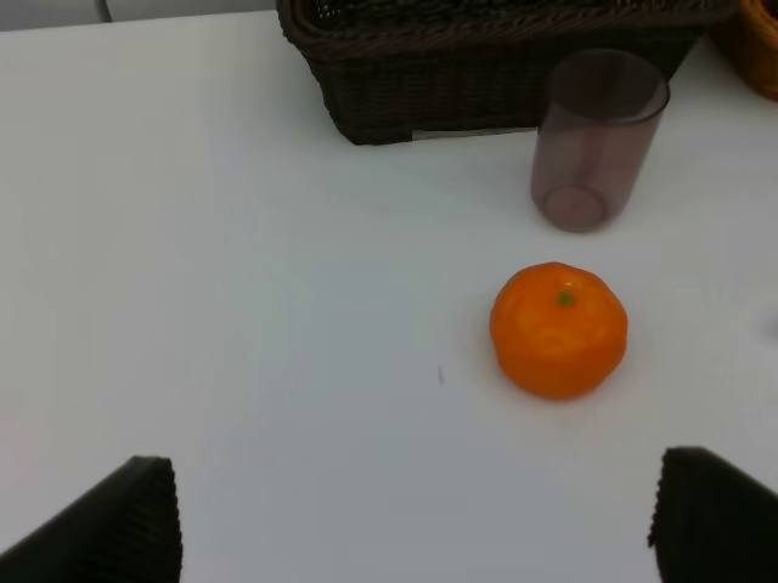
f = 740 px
Question: Wider than 0.1 metres? I mean the orange seen at (559, 329). Return JSON.
Answer: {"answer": false}

Question: Give an estimate of the overall length of the cup seen at (596, 139). (in metres) Return JSON.
Answer: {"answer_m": 0.115}

Question: Can you estimate how wide the cup seen at (596, 139) actually is? (in metres) Return JSON.
Answer: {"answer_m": 0.065}

